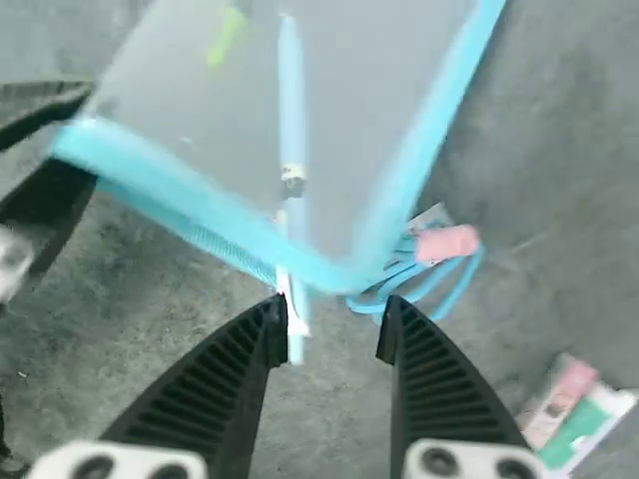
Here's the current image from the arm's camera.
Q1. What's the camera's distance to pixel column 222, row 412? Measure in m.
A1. about 0.089 m

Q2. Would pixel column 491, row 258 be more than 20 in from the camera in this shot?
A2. no

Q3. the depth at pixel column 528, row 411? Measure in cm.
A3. about 28.3 cm

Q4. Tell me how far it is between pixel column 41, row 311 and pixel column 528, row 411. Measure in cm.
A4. about 30.1 cm

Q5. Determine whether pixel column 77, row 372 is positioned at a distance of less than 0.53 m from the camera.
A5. yes

